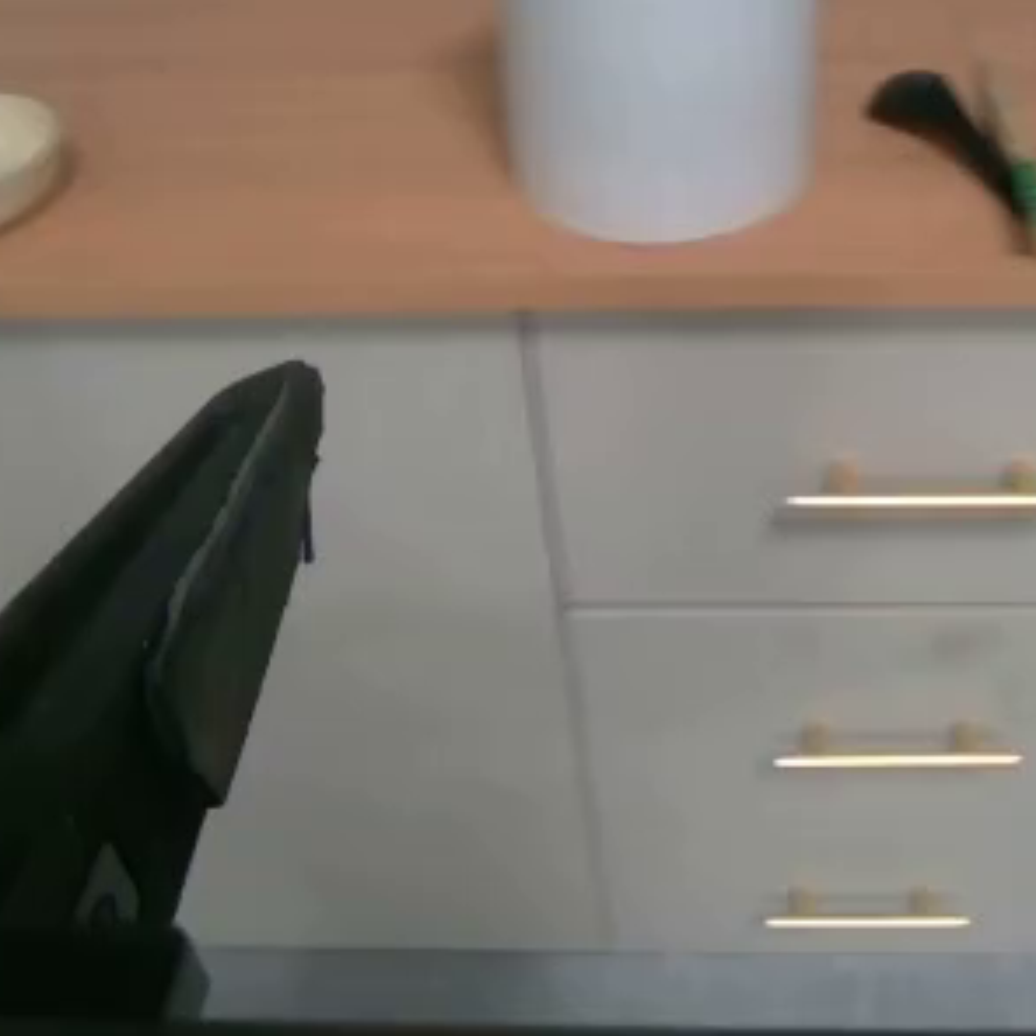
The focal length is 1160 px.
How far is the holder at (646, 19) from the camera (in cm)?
47.4
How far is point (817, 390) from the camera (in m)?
0.533
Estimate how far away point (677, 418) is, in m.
0.546
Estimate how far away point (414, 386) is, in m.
0.535
